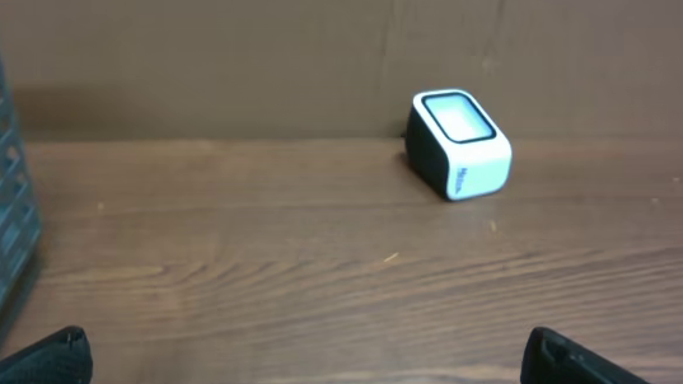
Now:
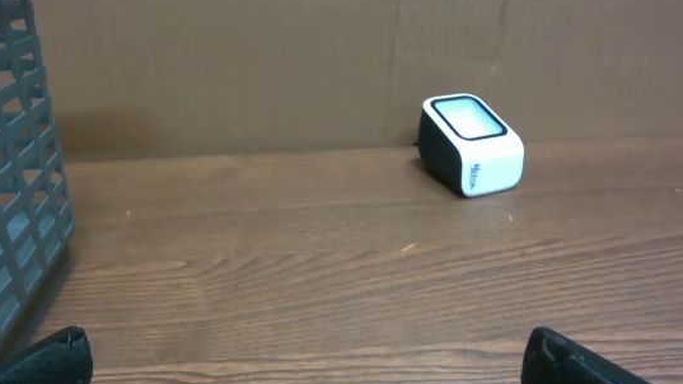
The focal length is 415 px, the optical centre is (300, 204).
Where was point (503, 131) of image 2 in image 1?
[492, 134]
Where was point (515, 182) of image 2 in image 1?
[500, 186]
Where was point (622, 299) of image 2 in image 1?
[596, 321]
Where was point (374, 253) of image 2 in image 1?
[357, 263]
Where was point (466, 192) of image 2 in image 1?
[451, 196]
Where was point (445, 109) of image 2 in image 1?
[435, 107]
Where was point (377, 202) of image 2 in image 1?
[361, 203]
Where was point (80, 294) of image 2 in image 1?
[50, 304]
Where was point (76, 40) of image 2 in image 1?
[40, 9]
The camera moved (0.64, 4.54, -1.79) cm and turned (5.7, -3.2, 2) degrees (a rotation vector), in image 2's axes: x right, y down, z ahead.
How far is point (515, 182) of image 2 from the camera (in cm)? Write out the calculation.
Match in image 1: (500, 186)
Lens distortion: small
Without the rotation = (500, 186) rotated by (-5.7, 3.2, -2) degrees = (529, 220)
Shift in y = 220 - 182 = 38 px
Pixels from centre = 220 - 204 = 16 px
Depth = (focal length × move down - pixels from centre × move ahead) / shift = (415 × 4.54 - 16 × (-1.79)) / 38 = (1884.1 - (-28.64)) / 38 = 1912.74 / 38 = 50.3 cm
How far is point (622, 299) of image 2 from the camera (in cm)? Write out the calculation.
Match in image 1: (596, 321)
Lens distortion: small
Without the rotation = (596, 321) rotated by (-5.7, 3.2, -2) degrees = (648, 362)
Shift in y = 362 - 299 = 63 px
Pixels from centre = 362 - 204 = 158 px
Depth = (focal length × move down - pixels from centre × move ahead) / shift = (415 × 4.54 - 158 × (-1.79)) / 63 = (1884.1 - (-282.82)) / 63 = 2166.92 / 63 = 34.4 cm
